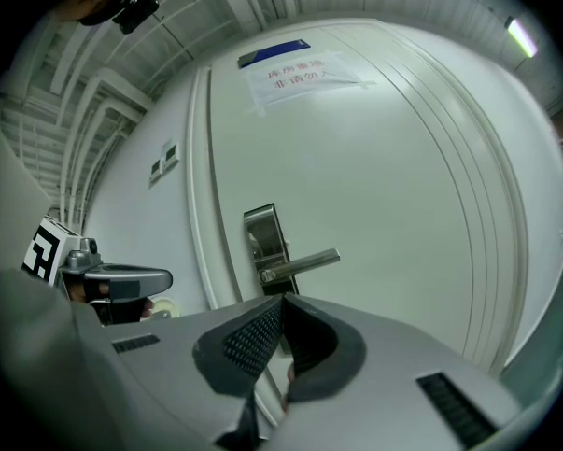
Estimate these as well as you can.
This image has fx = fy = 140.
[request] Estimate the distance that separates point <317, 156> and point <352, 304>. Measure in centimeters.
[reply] About 30.6 cm.
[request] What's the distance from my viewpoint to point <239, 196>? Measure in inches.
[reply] About 12.1 in.
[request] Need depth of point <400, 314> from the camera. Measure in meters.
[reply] About 0.207 m.
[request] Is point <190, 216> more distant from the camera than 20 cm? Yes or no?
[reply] Yes.
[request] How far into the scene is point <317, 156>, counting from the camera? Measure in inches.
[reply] About 10.8 in.
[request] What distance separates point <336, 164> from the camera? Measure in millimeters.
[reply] About 263 mm.
